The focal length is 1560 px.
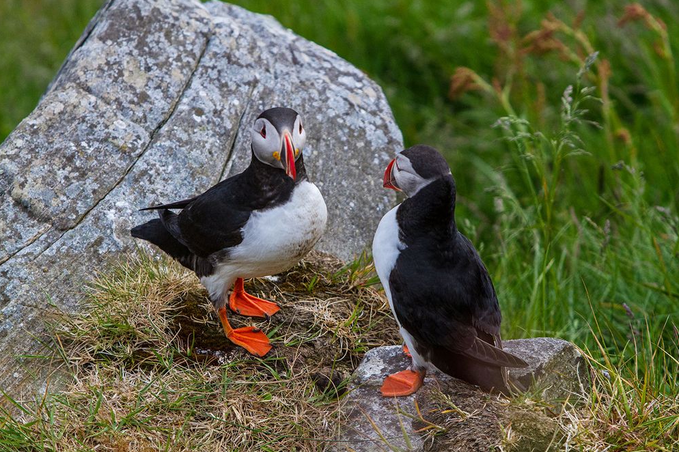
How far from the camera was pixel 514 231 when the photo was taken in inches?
389

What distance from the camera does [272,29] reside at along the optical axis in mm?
11039

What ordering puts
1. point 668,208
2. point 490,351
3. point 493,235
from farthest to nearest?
point 493,235, point 668,208, point 490,351

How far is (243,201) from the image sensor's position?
7.40 meters

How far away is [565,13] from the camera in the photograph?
1420 centimetres

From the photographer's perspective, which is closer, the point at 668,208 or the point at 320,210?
the point at 320,210

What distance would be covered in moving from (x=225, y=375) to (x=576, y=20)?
4.35m

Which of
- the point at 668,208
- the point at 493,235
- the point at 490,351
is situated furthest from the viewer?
the point at 493,235

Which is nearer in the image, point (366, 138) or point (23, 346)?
point (23, 346)

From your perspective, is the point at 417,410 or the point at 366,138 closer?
the point at 417,410

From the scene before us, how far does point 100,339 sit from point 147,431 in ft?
3.24

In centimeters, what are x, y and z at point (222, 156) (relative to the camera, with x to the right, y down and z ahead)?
(-71, -43, 948)

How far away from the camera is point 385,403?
22.8ft

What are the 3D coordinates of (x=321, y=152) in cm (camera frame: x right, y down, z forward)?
(-11, -46, 985)

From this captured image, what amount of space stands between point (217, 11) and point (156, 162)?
2.77 metres

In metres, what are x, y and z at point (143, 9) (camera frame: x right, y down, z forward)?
(-1.24, -1.37, 9.86)

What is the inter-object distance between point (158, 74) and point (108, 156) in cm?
87

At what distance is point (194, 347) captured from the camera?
7656 mm

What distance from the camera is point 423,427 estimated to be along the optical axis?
6.63 m

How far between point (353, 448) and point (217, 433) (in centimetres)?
61

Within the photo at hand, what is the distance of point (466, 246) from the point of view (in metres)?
7.15

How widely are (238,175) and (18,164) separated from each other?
1626 millimetres

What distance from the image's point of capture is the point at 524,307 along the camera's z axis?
9406mm
